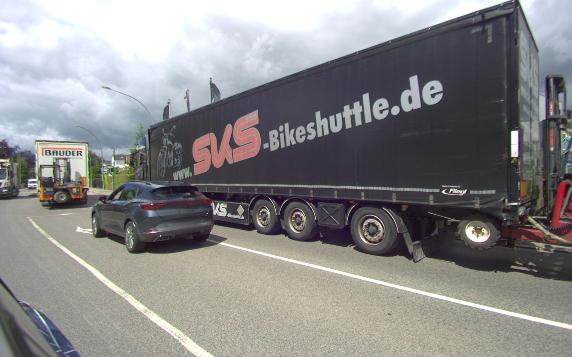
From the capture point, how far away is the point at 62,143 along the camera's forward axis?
57.4 ft

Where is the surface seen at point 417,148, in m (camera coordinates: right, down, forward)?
(2.34, -0.48, 5.14)

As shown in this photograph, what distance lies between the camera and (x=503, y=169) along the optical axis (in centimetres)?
425

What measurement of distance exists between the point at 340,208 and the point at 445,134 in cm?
247

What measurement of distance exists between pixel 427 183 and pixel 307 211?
2815 millimetres

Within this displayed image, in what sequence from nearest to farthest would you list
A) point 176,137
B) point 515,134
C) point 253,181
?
point 515,134 → point 253,181 → point 176,137

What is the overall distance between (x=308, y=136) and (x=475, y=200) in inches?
140

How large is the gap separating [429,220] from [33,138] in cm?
1999

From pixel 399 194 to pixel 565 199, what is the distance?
219cm

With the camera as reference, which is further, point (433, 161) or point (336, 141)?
point (336, 141)

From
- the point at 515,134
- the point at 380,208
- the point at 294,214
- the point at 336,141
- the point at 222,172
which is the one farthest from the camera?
the point at 222,172

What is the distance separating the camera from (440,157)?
15.8ft

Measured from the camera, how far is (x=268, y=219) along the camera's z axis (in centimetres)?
810

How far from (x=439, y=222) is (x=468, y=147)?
154 centimetres

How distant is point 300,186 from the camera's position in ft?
23.1

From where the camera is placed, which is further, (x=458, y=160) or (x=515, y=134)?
(x=458, y=160)

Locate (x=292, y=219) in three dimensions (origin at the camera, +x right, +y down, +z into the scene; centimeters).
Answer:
(27, 101, 744)

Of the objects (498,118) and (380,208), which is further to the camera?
(380,208)

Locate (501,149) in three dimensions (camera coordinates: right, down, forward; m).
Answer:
(3.21, -0.40, 4.34)

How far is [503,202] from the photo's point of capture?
14.0 feet

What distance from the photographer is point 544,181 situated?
14.8 feet

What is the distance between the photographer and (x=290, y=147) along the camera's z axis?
7.33 m

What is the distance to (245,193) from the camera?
8.63 metres
